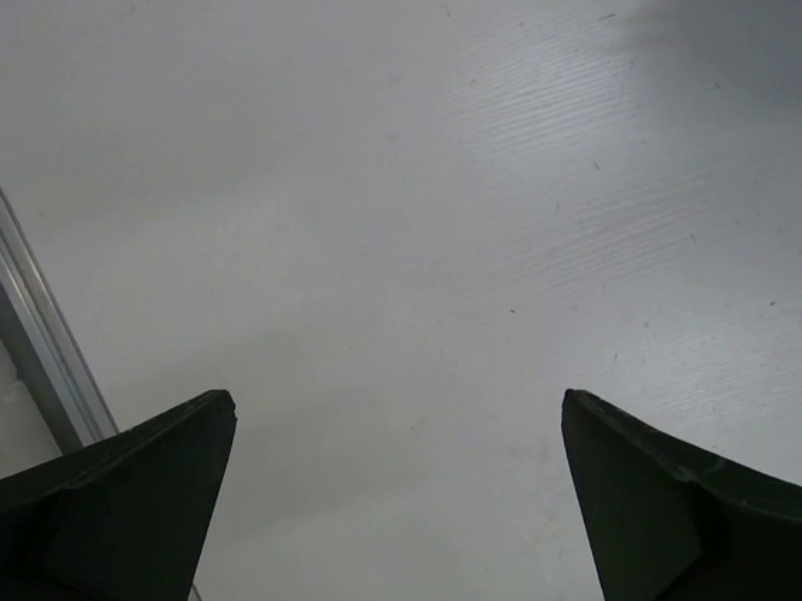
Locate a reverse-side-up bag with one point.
I don't see any reverse-side-up bag in this image.
